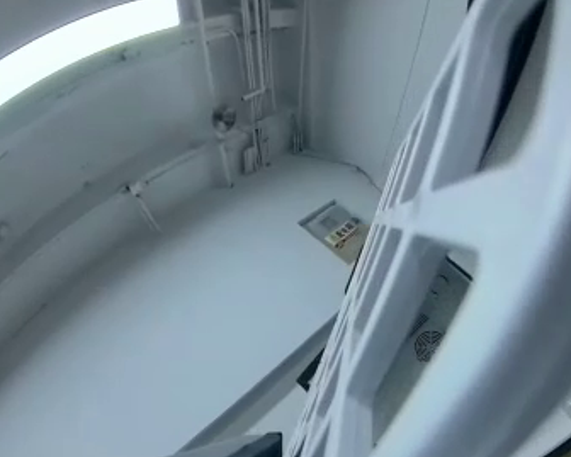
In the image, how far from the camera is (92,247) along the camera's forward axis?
6.194ft

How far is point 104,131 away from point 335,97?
1838mm

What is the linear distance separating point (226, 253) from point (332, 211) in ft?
3.051

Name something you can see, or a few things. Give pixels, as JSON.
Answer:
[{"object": "shelf", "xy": [490, 209]}]

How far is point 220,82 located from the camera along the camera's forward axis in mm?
2047

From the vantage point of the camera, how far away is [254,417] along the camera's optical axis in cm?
121.9

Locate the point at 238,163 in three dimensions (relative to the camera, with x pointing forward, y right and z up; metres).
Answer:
(2.492, -0.435, 0.615)

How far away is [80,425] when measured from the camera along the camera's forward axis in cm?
107.4

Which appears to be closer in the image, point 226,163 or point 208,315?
point 208,315

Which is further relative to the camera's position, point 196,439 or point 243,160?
point 243,160

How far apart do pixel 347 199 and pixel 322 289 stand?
3.117 ft

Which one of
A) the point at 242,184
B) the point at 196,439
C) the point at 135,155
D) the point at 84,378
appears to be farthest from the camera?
the point at 242,184

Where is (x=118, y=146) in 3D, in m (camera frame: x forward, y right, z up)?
(1.864, -1.262, 0.688)

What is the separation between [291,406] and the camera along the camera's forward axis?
4.106 feet

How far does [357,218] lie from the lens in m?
2.121

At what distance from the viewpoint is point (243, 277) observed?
176.2cm

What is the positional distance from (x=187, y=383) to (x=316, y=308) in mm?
936

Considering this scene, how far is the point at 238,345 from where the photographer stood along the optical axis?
4.678 ft
